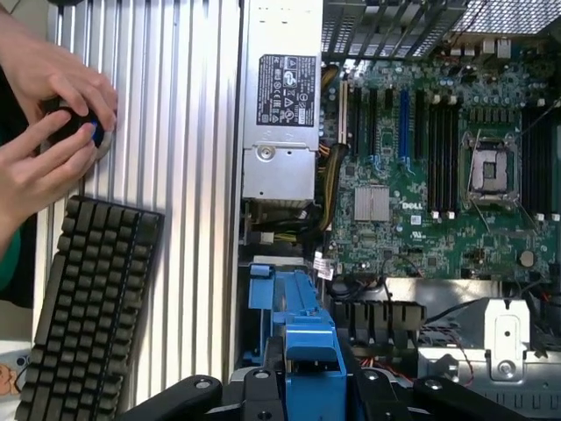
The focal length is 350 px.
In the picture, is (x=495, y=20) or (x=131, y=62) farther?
(x=131, y=62)

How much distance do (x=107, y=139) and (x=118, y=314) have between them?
22.7 cm

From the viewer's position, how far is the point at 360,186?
1.451 ft

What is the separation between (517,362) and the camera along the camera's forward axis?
1.173ft

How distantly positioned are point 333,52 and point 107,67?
0.310m

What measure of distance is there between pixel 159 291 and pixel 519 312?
0.425 m

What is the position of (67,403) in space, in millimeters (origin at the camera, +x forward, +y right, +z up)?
(418, -260, -232)

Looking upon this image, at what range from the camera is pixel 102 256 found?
0.427m

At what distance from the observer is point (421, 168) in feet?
1.457

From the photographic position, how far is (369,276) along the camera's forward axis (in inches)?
17.23

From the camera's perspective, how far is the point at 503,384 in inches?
14.07

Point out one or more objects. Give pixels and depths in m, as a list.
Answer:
- keyboard (83,307): 0.423 m

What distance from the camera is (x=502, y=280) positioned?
43.9cm

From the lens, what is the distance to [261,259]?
0.306m

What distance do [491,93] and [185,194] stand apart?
0.427m

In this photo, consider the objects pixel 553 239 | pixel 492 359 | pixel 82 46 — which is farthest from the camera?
pixel 82 46

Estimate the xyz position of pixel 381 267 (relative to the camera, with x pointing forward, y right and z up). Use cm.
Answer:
(42.2, 12.5, -6.5)

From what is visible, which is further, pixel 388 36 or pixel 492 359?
pixel 388 36
